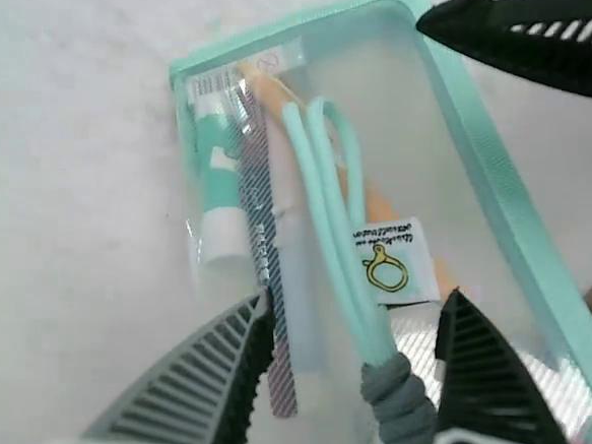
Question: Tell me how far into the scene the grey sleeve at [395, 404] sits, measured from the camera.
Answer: 104 mm.

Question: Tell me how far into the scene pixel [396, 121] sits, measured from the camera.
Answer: 220 mm.

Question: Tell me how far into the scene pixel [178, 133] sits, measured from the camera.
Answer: 239 mm.

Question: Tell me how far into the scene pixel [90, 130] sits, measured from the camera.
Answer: 250 mm.

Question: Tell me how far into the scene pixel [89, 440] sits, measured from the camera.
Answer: 76 mm.

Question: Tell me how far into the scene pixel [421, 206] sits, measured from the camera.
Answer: 226 mm.

